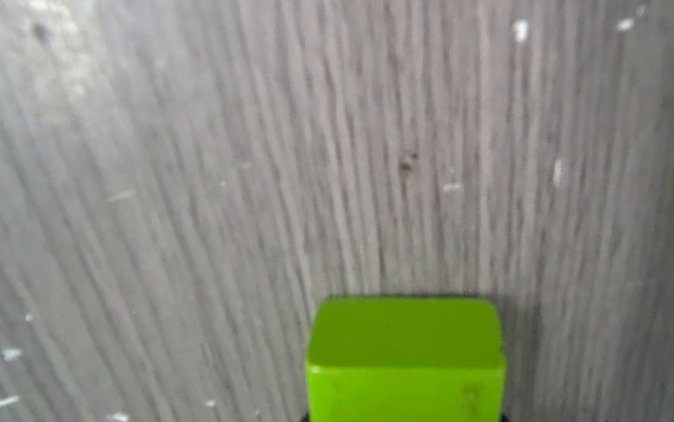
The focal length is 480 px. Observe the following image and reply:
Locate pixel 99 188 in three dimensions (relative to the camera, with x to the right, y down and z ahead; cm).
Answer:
(-3.4, -0.4, 7.7)

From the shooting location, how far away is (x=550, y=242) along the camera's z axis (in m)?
0.072

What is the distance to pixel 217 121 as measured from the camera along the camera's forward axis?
0.229 feet

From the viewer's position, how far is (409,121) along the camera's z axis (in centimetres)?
6.6

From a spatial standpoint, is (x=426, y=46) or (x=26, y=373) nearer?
(x=426, y=46)

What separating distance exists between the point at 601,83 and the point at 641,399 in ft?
0.195

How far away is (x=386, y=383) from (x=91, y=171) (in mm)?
52

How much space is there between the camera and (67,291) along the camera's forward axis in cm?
8.7

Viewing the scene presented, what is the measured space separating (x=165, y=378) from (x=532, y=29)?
82 mm

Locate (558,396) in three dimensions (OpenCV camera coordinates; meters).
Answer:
(0.041, 0.032, 0.086)

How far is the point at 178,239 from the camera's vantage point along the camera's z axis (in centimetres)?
8.0

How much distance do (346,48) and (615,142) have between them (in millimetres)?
40

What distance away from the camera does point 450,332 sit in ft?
0.245

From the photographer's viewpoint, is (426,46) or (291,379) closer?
(426,46)

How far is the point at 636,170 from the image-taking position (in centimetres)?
6.5

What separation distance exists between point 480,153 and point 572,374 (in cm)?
4.5

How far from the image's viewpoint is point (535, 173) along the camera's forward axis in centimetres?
6.7

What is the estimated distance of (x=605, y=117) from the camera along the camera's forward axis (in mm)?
62

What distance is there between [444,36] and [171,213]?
47 millimetres

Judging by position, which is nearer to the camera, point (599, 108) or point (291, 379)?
point (599, 108)

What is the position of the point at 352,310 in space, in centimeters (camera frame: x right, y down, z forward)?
(0.3, 1.5, 8.0)
